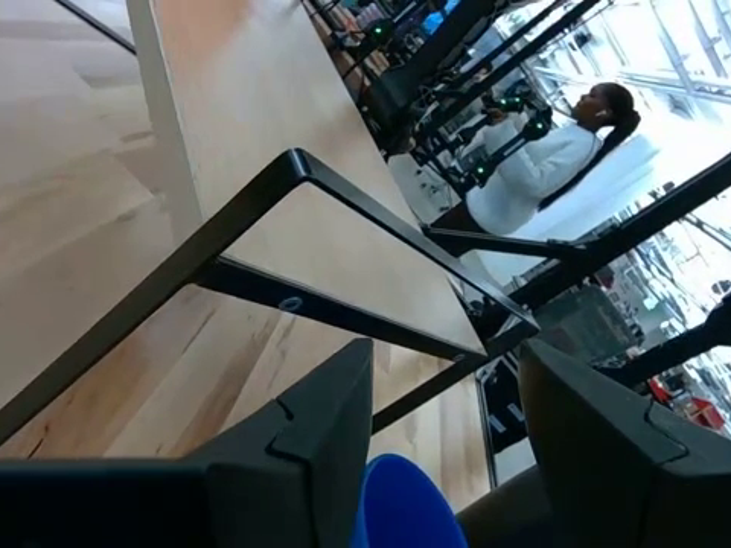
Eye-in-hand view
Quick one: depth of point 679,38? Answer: Point 679,38 appears at a camera distance of 3.421 meters.
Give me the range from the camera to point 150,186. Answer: The distance from the camera to point 150,186 is 0.392 meters.
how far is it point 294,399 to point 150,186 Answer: The segment joining point 294,399 and point 150,186 has a length of 0.361 meters.
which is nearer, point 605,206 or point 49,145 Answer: Between point 605,206 and point 49,145, the one that comes first in depth is point 49,145.
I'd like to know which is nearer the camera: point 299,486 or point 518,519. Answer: In this photo, of point 299,486 and point 518,519, the one closer to the camera is point 299,486.
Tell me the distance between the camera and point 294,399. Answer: The camera's distance to point 294,399 comes out to 0.076 meters.
